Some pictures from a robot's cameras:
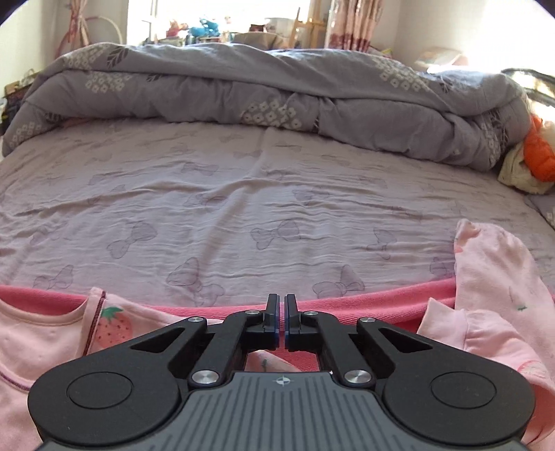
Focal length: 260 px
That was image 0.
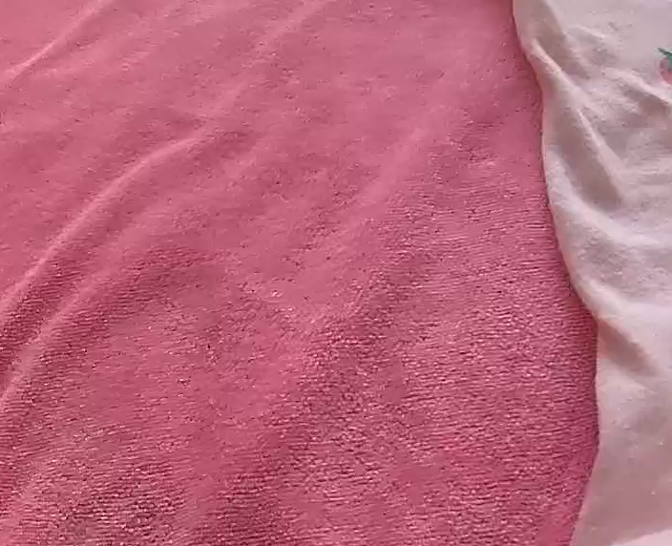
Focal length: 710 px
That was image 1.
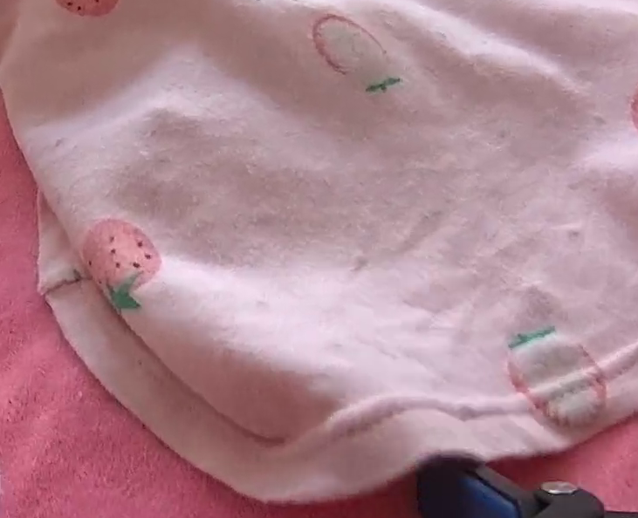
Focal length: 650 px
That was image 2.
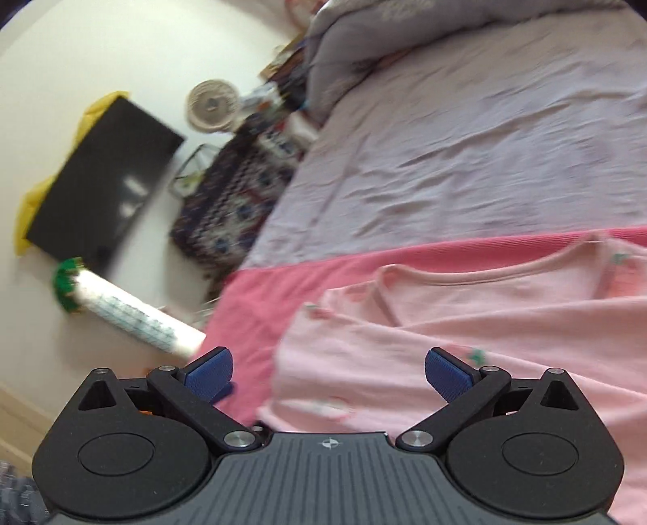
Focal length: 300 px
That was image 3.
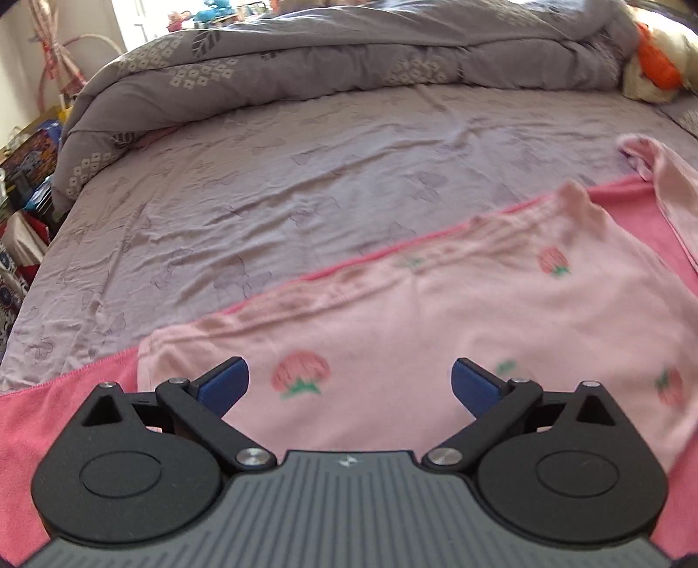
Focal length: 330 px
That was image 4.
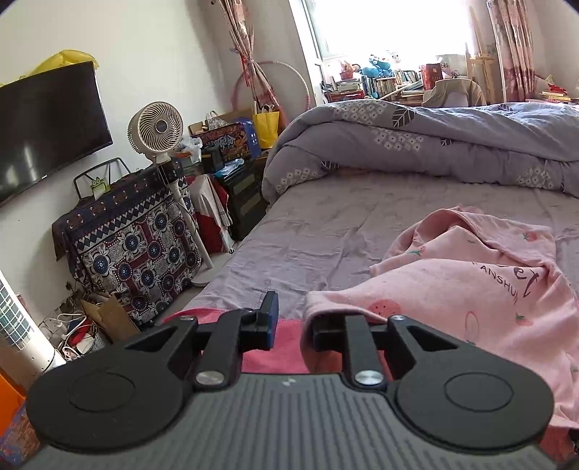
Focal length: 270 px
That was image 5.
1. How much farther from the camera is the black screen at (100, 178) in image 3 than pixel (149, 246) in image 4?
815 millimetres
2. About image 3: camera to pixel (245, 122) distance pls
roughly 1292 millimetres
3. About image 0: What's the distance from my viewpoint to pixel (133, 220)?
roughly 258 millimetres
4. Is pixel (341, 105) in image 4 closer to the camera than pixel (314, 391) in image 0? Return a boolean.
false
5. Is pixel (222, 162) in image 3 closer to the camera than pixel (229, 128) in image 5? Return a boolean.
true
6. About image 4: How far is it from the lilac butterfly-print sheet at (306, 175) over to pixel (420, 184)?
roughly 135 millimetres
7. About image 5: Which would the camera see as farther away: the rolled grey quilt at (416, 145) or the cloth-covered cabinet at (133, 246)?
the cloth-covered cabinet
